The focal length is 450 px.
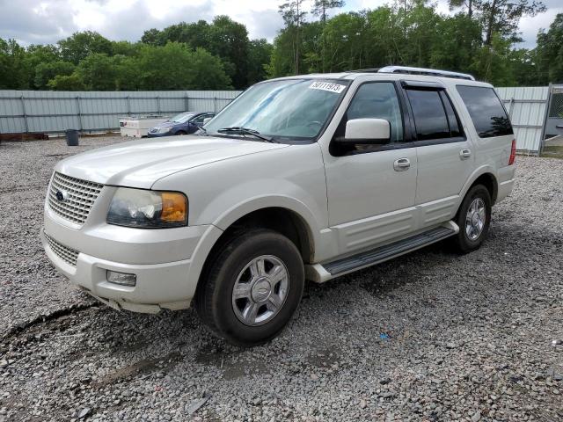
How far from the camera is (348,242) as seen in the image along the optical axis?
144 inches

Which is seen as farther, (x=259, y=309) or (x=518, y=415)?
(x=259, y=309)

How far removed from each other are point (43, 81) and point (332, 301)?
231 ft

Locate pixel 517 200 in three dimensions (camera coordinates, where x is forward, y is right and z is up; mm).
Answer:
(8281, 4378, 187)

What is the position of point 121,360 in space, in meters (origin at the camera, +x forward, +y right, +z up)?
(3.09, -1.10, -1.04)

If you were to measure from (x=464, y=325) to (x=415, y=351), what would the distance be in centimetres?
64

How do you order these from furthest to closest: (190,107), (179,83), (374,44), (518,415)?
(179,83) → (374,44) → (190,107) → (518,415)

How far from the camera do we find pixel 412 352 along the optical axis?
3.20 meters

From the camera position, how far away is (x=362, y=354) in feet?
10.4

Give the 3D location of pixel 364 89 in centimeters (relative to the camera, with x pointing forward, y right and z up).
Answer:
(389, 72, 106)

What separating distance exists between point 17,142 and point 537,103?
2229cm

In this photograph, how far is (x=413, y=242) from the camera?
170 inches

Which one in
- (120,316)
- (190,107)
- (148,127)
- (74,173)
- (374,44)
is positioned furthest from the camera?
(374,44)

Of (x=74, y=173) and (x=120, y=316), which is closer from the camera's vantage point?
(x=74, y=173)

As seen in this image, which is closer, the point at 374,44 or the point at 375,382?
the point at 375,382

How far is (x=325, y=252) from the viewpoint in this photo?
351cm

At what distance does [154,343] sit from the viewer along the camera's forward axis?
3320 millimetres

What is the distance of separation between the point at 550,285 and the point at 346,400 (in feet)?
9.49

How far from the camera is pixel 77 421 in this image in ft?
8.21

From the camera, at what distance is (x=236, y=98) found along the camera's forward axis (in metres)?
4.67

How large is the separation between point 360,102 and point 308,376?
2258 millimetres

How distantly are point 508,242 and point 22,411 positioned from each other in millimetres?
5488

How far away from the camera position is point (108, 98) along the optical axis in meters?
26.1
